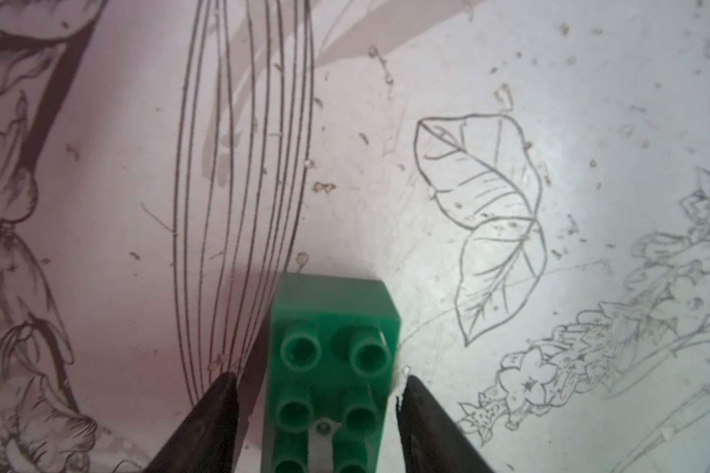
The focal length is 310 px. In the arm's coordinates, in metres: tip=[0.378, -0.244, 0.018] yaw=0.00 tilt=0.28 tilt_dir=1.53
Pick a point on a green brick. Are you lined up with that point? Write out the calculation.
Green brick: pixel (328, 376)
Spot straight below the gripper: (321, 393)
Error right in the image: about 0.001 m
Error up in the image: about 0.017 m
Image right, in the arm's axes = (cos(yaw), sin(yaw)) = (cos(0.00), sin(0.00)) = (1.000, 0.000)
Image up, in the arm's axes = (-sin(yaw), cos(yaw)) = (0.000, 1.000)
Move = error right * image right + error up * image up = 0.001 * (1.000, 0.000) + 0.017 * (0.000, 1.000) = (0.001, 0.017) m
New position = tip + move = (0.378, -0.244) + (0.001, 0.017) = (0.379, -0.227) m
Length of the move = sqrt(0.001^2 + 0.017^2) = 0.017 m
Lined up (within 0.02 m)? 0.017 < 0.02, so yes
